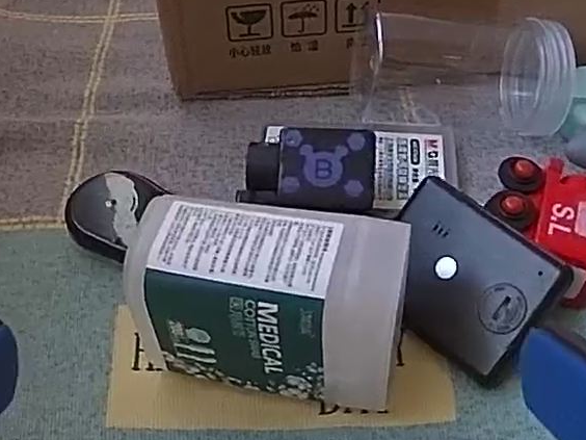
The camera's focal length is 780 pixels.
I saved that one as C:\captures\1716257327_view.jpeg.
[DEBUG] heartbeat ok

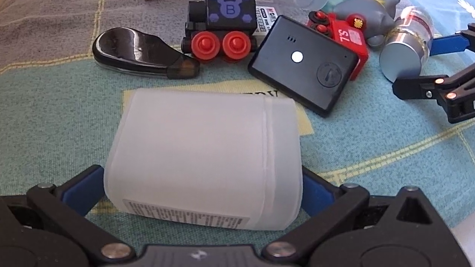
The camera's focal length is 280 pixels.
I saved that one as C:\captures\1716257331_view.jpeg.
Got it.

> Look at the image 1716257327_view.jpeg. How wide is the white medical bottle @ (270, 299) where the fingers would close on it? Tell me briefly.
8.3 centimetres wide.
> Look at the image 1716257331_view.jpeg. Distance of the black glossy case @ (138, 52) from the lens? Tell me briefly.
Approximately 19.8 centimetres.
